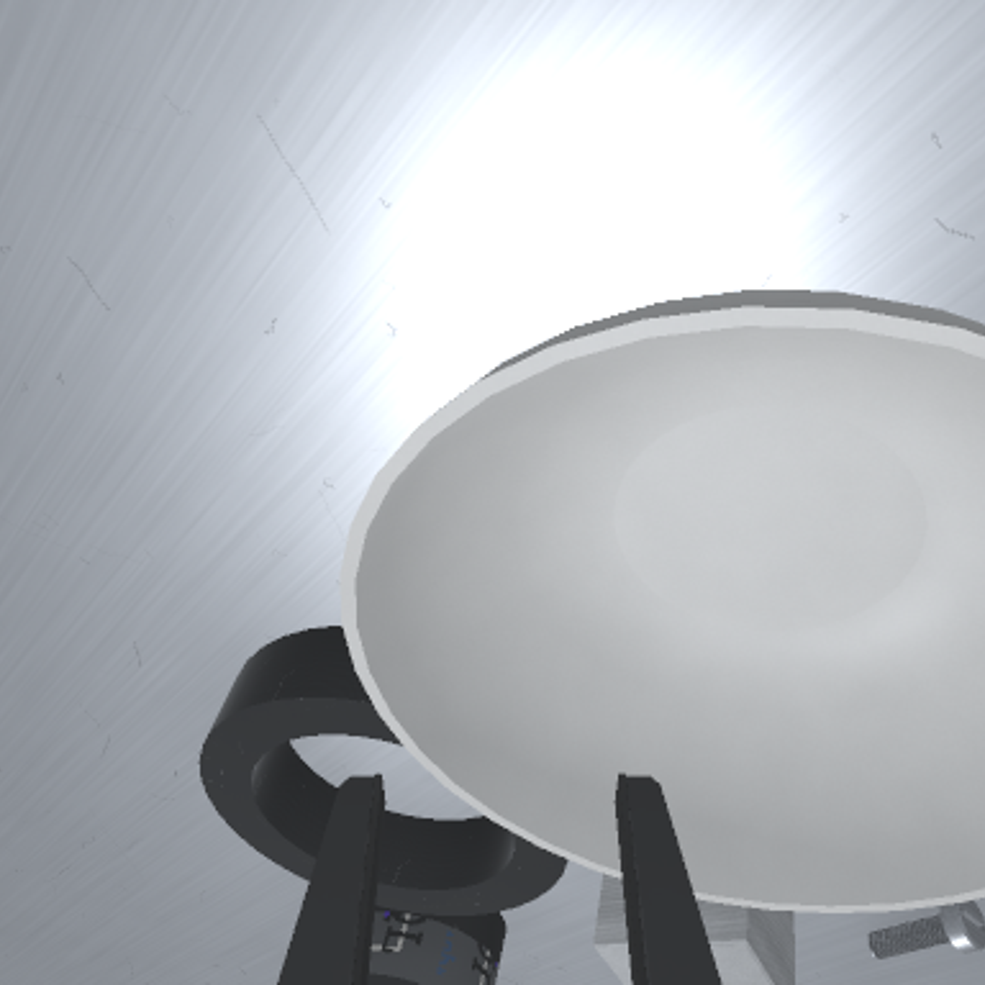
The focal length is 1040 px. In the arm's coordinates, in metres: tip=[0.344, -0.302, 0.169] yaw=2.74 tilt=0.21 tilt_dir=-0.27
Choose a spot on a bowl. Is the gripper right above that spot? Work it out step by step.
Bowl: at (786, 598)
Spot straight below the gripper: (608, 335)
Offset right in the picture ~ 0.043 m
Offset up in the picture ~ -0.078 m
Picture right, in the arm's axes = (cos(yaw), sin(yaw)) = (cos(2.74), sin(2.74)) = (-0.920, 0.391)
Picture up, in the arm's axes = (-sin(yaw), cos(yaw)) = (-0.391, -0.920)
Move = offset right * picture right + offset up * picture up = 0.043 * (-0.920, 0.391) + (-0.078) * (-0.391, -0.920) = (-0.009, 0.089) m
Target = tip + move = (0.344, -0.302) + (-0.009, 0.089) = (0.335, -0.213) m
Distance to move = sqrt((-0.009)**2 + 0.089**2) = 0.089 m
Lined up (within 0.02 m)? 0.089 >= 0.02, so no
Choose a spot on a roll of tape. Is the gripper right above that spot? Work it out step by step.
Roll of tape: at (298, 796)
Spot straight below the gripper: (608, 335)
Offset right in the picture ~ -0.084 m
Offset up in the picture ~ -0.189 m
Picture right, in the arm's axes = (cos(yaw), sin(yaw)) = (cos(2.74), sin(2.74)) = (-0.920, 0.391)
Picture up, in the arm's axes = (-sin(yaw), cos(yaw)) = (-0.391, -0.920)
Move = offset right * picture right + offset up * picture up = -0.084 * (-0.920, 0.391) + (-0.189) * (-0.391, -0.920) = (0.151, 0.141) m
Target = tip + move = (0.344, -0.302) + (0.151, 0.141) = (0.495, -0.161) m
Distance to move = sqrt(0.151**2 + 0.141**2) = 0.207 m
Lined up (within 0.02 m)? 0.207 >= 0.02, so no
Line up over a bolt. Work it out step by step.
Bolt: at (932, 932)
Spot straight below the gripper: (608, 335)
Offset right in the picture ~ 0.106 m
Offset up in the picture ~ -0.202 m
Picture right, in the arm's axes = (cos(yaw), sin(yaw)) = (cos(2.74), sin(2.74)) = (-0.920, 0.391)
Picture up, in the arm's axes = (-sin(yaw), cos(yaw)) = (-0.391, -0.920)
Move = offset right * picture right + offset up * picture up = 0.106 * (-0.920, 0.391) + (-0.202) * (-0.391, -0.920) = (-0.019, 0.227) m
Target = tip + move = (0.344, -0.302) + (-0.019, 0.227) = (0.325, -0.075) m
Distance to move = sqrt((-0.019)**2 + 0.227**2) = 0.228 m
Already lined up (within 0.02 m)? 0.228 >= 0.02, so no
